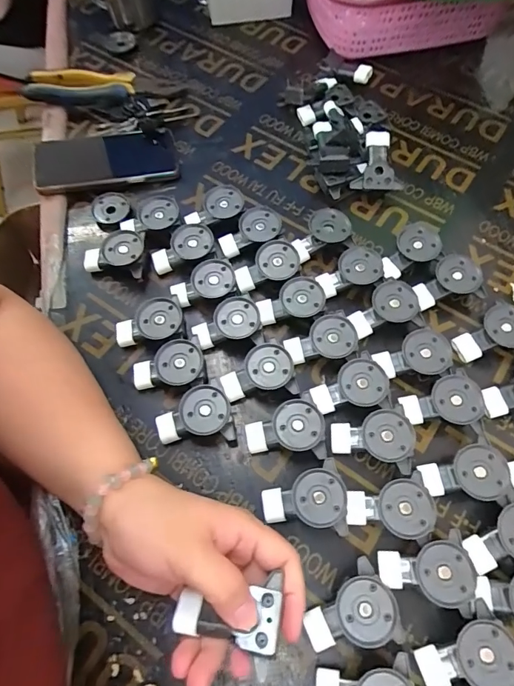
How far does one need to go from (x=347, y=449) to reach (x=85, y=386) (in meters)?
0.226

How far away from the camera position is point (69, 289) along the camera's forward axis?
44.7cm

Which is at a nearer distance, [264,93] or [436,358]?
[436,358]

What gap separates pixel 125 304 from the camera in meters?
0.434

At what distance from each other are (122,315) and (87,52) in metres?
0.416

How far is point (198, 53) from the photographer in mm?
578

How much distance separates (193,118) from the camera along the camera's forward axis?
536 millimetres

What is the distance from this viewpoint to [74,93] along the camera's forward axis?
0.533m

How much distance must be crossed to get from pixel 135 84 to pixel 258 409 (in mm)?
439

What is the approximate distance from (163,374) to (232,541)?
165mm

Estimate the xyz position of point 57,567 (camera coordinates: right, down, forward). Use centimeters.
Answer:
(-16.0, 17.9, 34.0)

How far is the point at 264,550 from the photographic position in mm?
273

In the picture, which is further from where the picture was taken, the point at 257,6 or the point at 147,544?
the point at 257,6

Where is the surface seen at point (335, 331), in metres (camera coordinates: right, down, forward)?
(0.073, -0.011, 0.395)

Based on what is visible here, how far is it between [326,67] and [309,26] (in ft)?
0.286

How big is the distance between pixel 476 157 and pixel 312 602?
0.514 m

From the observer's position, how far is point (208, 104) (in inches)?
21.33

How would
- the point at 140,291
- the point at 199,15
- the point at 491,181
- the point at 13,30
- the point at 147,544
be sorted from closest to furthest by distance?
the point at 147,544, the point at 140,291, the point at 491,181, the point at 199,15, the point at 13,30

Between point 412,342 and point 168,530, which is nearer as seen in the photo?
point 168,530

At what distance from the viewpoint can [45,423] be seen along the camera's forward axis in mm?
303

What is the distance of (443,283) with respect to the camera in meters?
0.419

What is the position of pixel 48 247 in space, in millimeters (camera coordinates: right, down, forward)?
(-226, -104, 460)

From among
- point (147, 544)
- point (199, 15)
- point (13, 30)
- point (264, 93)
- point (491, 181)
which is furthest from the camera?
point (13, 30)
